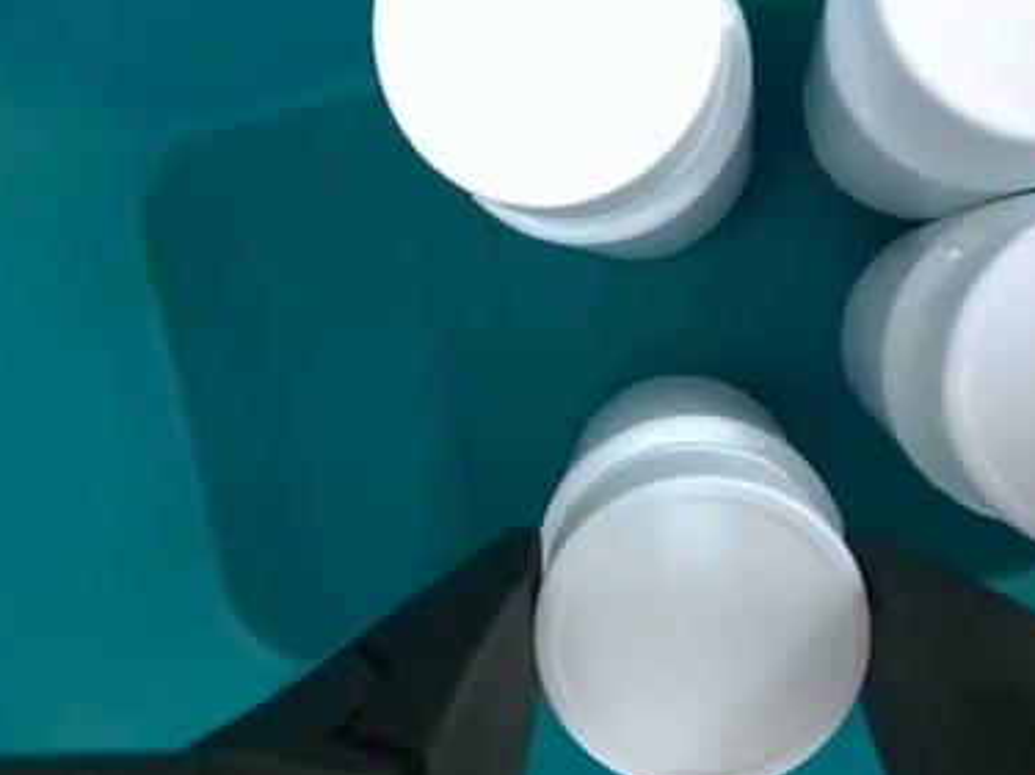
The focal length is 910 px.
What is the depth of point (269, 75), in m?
0.155
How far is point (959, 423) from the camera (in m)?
0.105
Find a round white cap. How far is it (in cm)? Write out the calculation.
Pixel: (550, 28)
Edge pixels: (379, 70), (716, 70)
Size in the image = 716 - 379 = 337 px
True size ~ 3.7 cm
Depth = focal length * true size / size in the image = 910 * 3.7 / 337 = 10.0 cm
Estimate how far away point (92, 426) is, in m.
0.160
